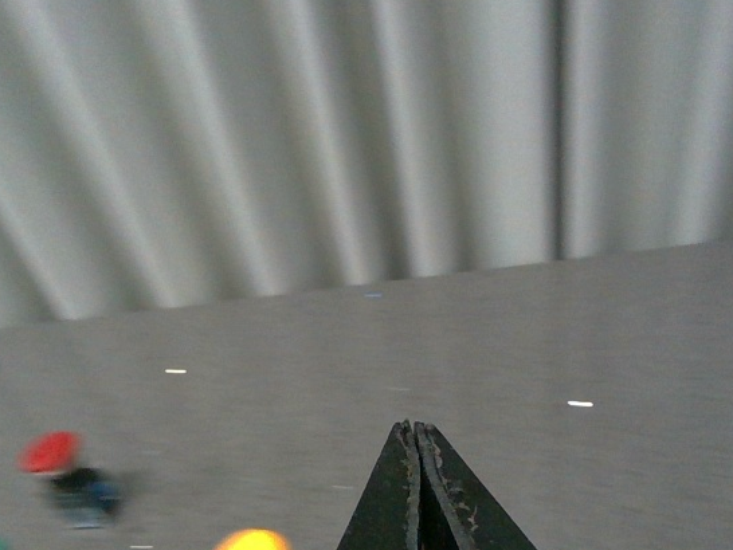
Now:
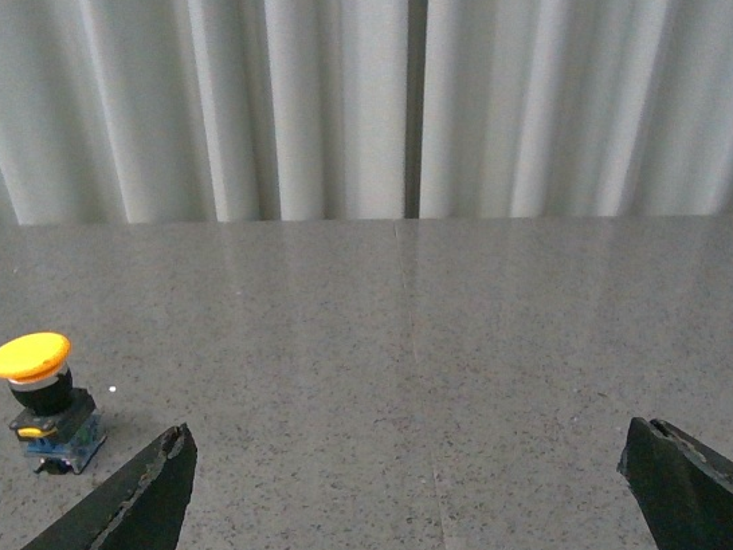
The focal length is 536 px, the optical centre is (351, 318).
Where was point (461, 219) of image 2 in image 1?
[619, 253]
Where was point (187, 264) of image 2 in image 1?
[338, 352]
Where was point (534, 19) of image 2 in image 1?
[705, 19]
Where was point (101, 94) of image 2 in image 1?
[228, 180]
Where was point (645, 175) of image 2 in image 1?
out of view
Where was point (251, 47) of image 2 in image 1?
[371, 105]
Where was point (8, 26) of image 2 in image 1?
[137, 130]
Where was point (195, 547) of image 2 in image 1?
out of view
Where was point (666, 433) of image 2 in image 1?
on the gripper
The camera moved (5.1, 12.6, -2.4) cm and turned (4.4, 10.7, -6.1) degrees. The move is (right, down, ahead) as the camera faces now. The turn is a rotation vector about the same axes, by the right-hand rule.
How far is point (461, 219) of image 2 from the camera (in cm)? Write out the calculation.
Same point in image 1: (619, 253)
Lens distortion: small
Corrected for the turn = (619, 253) rotated by (-4.4, -10.7, 6.1) degrees = (505, 319)
Parallax in y = 319 - 219 = 100 px
Pixels from centre = 319 - 318 = 1 px
Depth = (focal length × move down - pixels from centre × move ahead) / parallax = (536 × 12.6 - 1 × (-2.4)) / 100 = (6753.6 - (-2.4)) / 100 = 6756 / 100 = 67.6 cm
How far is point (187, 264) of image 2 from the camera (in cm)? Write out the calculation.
Same point in image 1: (338, 352)
Lens distortion: small
Corrected for the turn = (338, 352) rotated by (-4.4, -10.7, 6.1) degrees = (230, 388)
Parallax in y = 388 - 264 = 124 px
Pixels from centre = 388 - 318 = 70 px
Depth = (focal length × move down - pixels from centre × move ahead) / parallax = (536 × 12.6 - 70 × (-2.4)) / 124 = (6753.6 - (-168)) / 124 = 6921.6 / 124 = 55.8 cm
